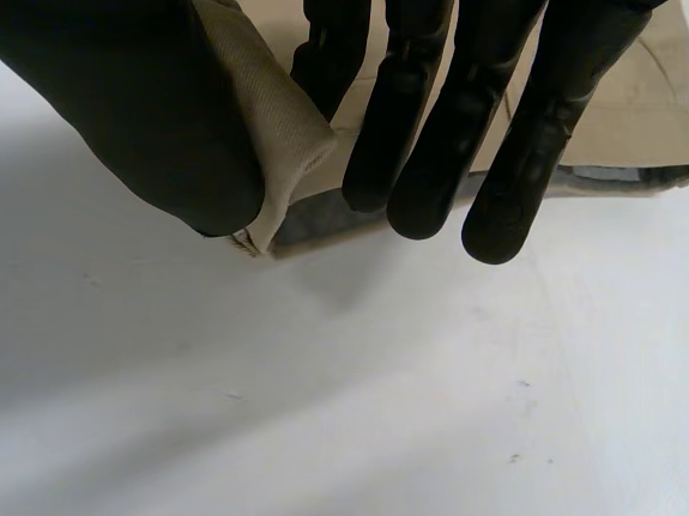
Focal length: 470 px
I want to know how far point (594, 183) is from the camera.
0.278 m

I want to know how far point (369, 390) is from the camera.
0.188 m

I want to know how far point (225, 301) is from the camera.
0.167 m

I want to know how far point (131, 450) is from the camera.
0.147 m

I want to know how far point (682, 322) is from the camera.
0.301 m

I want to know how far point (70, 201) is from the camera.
0.149 m

